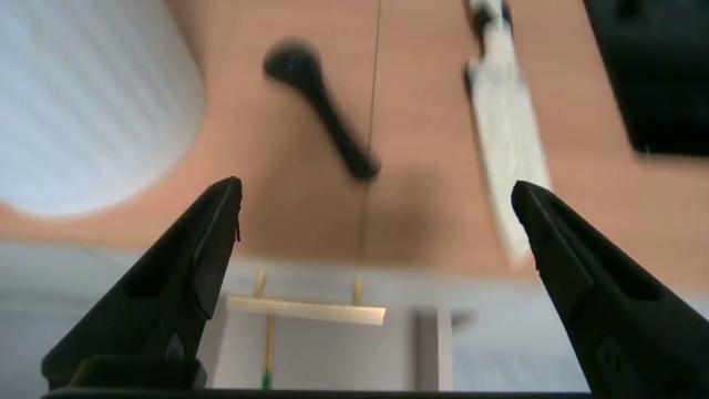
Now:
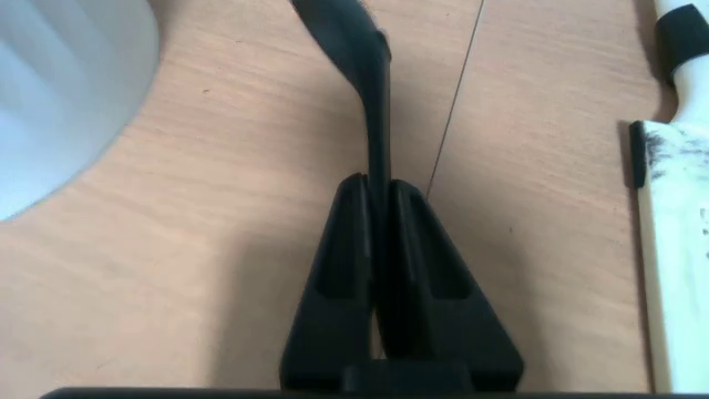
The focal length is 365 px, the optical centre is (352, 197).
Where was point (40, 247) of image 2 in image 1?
[169, 201]
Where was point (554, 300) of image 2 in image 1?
[446, 169]
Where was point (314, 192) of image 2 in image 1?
[308, 143]
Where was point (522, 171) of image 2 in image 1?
[419, 109]
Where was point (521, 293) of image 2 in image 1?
[429, 169]
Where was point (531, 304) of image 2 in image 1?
[434, 173]
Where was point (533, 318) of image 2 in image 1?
[437, 180]
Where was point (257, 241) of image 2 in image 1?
[285, 173]
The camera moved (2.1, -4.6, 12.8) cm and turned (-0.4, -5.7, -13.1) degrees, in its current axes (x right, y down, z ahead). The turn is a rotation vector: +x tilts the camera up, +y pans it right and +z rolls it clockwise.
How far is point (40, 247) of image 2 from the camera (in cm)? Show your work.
In image 1: (169, 201)
Lens distortion: small
Corrected for the turn = (169, 201) rotated by (0.4, 5.7, 13.1) degrees = (216, 163)
Shift in x = 216 − 40 = 176 px
Pixels from centre = 216 − 352 = -136 px
Depth = (focal length × move right − pixels from centre × move ahead) / shift = (365 × 2.1 − (-136) × 12.8) / 176 = (766.5 − (-1740.8)) / 176 = 2507.3 / 176 = 14.2 cm
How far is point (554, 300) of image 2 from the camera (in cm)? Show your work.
In image 1: (446, 169)
Lens distortion: small
Corrected for the turn = (446, 169) rotated by (0.4, 5.7, 13.1) degrees = (490, 192)
Shift in y = 192 − 300 = -108 px
Pixels from centre = 192 − 197 = -5 px
Depth = (focal length × move down − pixels from centre × move ahead) / shift = (365 × (-4.6) − (-5) × 12.8) / (-108) = (-1679 − (-64)) / (-108) = -1615 / (-108) = 15.0 cm
